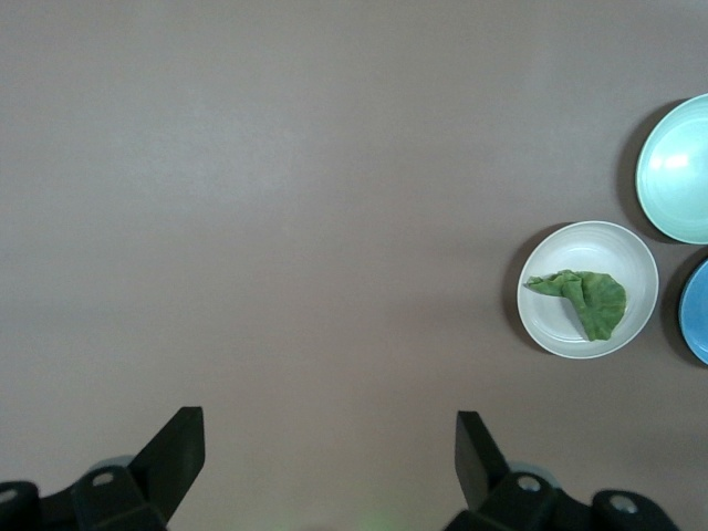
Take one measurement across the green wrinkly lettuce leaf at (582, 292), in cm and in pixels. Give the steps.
Real size ≈ 11.6 cm
Edges: (558, 272), (618, 323)
Size in the image = √((618 - 558)² + (323 - 272)²) = 79 px
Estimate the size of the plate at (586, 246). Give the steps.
Real size ≈ 19.7 cm
Edges: (518, 289), (657, 289)
Size in the image = 657 - 518 = 139 px
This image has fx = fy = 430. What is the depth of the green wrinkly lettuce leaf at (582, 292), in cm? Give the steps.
Depth = focal length · real size / size in the image = 430 · 11.6 / 79 = 63.1 cm
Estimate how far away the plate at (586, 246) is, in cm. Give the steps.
Depth = focal length · real size / size in the image = 430 · 19.7 / 139 = 60.9 cm
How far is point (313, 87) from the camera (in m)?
0.573
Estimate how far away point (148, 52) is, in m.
0.566
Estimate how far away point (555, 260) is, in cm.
60.3
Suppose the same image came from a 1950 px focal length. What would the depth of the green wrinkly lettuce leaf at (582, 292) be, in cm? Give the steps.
Depth = focal length · real size / size in the image = 1950 · 11.6 / 79 = 286.3 cm
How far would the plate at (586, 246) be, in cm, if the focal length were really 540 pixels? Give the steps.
Depth = focal length · real size / size in the image = 540 · 19.7 / 139 = 76.5 cm
